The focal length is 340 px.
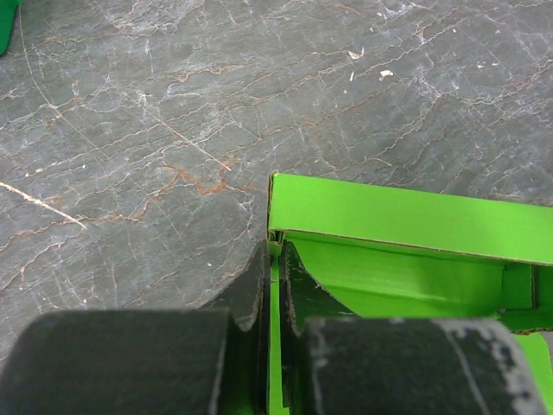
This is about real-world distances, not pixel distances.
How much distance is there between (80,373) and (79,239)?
18.7cm

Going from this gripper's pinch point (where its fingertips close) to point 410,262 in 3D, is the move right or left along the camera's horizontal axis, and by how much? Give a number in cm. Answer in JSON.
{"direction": "right", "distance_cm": 6.8}

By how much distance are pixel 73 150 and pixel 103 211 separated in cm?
4.7

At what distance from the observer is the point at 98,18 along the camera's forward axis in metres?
0.239

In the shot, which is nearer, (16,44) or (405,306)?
(405,306)

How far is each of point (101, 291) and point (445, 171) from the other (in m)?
0.207

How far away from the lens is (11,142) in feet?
0.686

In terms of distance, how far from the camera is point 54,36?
0.769 feet

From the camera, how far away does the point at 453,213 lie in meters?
0.111

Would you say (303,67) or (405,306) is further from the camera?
(303,67)

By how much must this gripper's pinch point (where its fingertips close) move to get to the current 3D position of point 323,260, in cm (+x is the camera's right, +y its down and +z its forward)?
(2.4, 0.7, 2.5)

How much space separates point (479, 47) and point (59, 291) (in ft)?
0.997

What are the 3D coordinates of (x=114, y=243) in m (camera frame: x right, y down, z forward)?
(-0.094, 0.020, 0.189)

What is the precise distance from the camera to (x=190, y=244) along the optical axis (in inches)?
7.44

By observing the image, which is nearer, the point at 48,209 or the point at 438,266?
the point at 438,266

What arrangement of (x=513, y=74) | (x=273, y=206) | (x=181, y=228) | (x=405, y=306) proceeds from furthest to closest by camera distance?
(x=513, y=74) → (x=181, y=228) → (x=405, y=306) → (x=273, y=206)

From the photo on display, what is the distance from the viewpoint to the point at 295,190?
11.6 centimetres

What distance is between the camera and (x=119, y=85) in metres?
0.222

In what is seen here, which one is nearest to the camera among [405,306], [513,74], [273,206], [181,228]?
[273,206]

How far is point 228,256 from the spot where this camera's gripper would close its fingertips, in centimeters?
4.7

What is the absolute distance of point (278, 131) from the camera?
21.1cm

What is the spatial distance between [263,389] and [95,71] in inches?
9.39

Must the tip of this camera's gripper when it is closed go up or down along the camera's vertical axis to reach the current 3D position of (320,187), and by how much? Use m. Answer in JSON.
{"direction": "up", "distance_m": 0.027}

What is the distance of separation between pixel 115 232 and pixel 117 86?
9.9cm

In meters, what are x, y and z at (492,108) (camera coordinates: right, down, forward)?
(0.136, -0.064, 0.216)

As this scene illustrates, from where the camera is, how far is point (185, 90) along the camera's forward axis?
0.220 meters

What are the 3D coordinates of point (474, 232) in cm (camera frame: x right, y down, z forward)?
(6.2, 0.8, 10.7)
